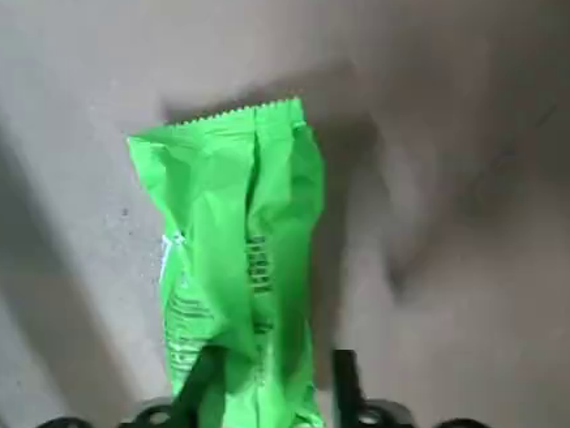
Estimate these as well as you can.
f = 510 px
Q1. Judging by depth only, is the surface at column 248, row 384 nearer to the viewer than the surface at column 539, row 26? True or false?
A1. false

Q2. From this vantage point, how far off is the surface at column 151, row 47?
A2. The camera is 16 cm from the surface at column 151, row 47.

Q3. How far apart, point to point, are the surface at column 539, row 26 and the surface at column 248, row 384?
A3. I'd say 13 cm.

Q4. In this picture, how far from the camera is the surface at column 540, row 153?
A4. Looks like 15 cm.

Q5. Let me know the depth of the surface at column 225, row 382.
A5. 15 cm from the camera.

